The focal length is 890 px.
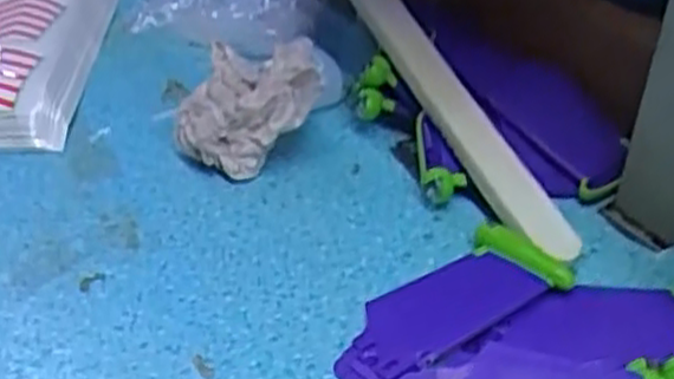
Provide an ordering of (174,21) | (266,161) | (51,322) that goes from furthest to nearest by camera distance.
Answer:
1. (174,21)
2. (266,161)
3. (51,322)

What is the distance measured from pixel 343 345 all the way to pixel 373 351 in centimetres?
1.3

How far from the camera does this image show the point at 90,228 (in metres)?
0.36

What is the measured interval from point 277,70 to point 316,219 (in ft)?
0.22

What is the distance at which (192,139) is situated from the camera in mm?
394

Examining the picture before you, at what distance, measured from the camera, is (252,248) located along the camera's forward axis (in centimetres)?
35.4

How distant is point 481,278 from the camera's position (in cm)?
33.2

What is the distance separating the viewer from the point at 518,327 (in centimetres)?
31.3

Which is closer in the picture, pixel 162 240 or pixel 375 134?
pixel 162 240

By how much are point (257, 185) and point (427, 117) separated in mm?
78

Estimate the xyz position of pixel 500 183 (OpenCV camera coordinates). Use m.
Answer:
(0.063, -0.002, 0.354)

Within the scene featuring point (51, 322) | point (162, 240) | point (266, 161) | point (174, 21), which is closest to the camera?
point (51, 322)

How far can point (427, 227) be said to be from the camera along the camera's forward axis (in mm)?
368

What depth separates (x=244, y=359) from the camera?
0.31m

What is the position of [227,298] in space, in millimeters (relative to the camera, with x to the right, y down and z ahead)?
(-41, 41, 332)

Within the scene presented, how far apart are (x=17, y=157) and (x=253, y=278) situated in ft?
0.46

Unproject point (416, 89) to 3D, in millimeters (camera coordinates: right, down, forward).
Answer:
(34, -43, 387)

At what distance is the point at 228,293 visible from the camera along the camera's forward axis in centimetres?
33.4

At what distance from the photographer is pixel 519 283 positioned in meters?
0.33

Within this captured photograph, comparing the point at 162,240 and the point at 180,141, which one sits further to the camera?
the point at 180,141

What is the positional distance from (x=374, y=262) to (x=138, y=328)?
0.10 meters

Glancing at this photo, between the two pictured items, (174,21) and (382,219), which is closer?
(382,219)
